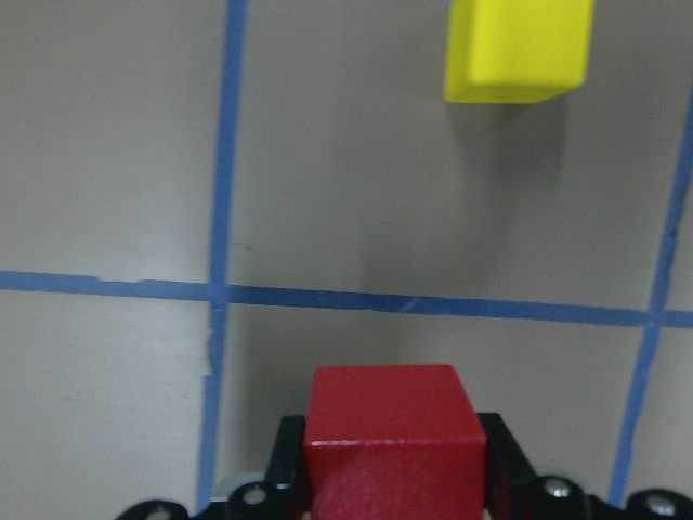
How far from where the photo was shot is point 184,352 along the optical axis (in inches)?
10.82

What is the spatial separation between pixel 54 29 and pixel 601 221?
0.299m

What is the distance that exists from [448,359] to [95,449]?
20.4cm

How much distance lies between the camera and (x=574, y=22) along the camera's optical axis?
0.207 m

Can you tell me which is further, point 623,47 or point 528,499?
point 623,47

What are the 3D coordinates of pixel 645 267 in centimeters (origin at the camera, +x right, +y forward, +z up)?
(16.3, 27.6, -0.3)

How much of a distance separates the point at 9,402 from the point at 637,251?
0.355 m

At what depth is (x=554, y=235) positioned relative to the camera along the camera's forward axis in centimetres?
27.2

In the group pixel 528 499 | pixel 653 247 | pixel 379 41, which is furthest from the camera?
pixel 653 247

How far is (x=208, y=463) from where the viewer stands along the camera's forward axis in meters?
0.285

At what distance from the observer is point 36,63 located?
0.821 ft

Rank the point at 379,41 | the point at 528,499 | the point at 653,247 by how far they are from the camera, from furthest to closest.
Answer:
the point at 653,247
the point at 379,41
the point at 528,499

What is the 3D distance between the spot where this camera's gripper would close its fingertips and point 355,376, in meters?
0.023

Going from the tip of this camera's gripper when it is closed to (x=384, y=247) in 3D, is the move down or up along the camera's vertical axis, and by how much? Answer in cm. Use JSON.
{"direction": "up", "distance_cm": 6.5}

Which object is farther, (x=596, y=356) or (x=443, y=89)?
(x=596, y=356)

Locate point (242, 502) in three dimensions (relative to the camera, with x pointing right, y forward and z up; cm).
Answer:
(-2.3, 10.7, -5.1)

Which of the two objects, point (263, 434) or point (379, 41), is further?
point (263, 434)

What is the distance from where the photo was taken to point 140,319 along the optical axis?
27.1 cm

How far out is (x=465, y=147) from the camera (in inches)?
10.36

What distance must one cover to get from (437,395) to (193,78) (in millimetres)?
198

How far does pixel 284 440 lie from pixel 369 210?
0.151m

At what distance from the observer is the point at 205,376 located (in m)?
0.277

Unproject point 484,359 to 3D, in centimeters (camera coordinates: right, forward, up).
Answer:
(7.6, 28.1, -5.4)

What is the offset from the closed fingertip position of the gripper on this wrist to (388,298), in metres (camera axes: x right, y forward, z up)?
(0.009, 0.114, 0.038)

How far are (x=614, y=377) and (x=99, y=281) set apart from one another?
0.290m

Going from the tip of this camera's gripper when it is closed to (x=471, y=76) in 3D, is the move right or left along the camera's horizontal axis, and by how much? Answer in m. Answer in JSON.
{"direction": "right", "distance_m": 0.039}

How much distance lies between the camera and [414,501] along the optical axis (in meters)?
0.135
